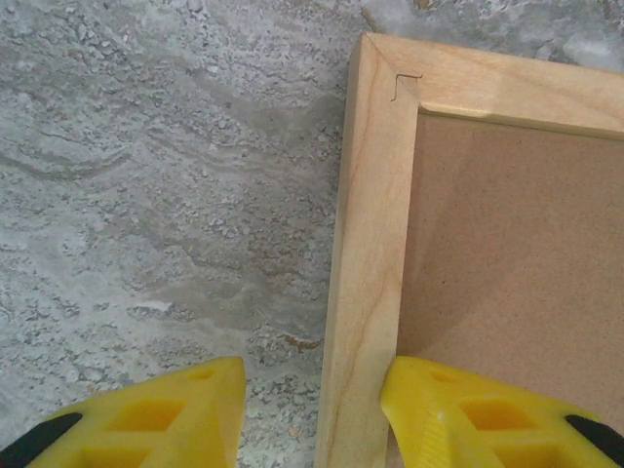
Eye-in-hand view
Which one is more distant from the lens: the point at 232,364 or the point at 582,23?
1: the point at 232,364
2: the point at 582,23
2
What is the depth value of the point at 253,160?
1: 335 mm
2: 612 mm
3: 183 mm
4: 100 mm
4
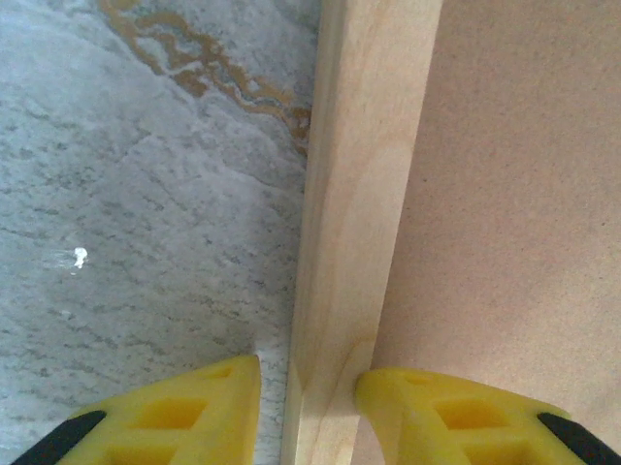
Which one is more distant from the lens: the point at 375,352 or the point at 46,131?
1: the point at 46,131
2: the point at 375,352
2
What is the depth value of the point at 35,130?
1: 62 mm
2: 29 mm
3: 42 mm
1
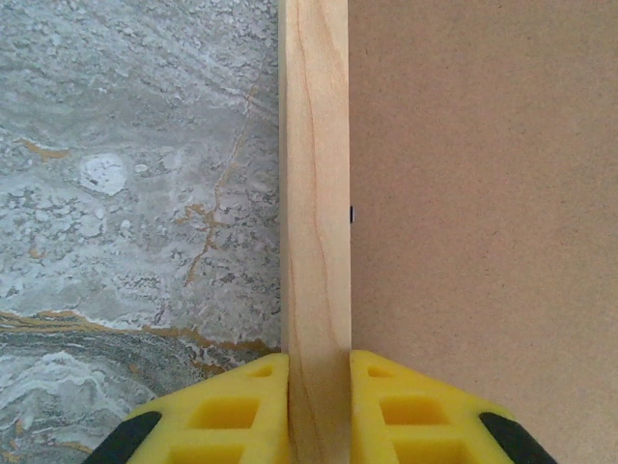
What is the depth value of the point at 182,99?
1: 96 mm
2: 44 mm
1
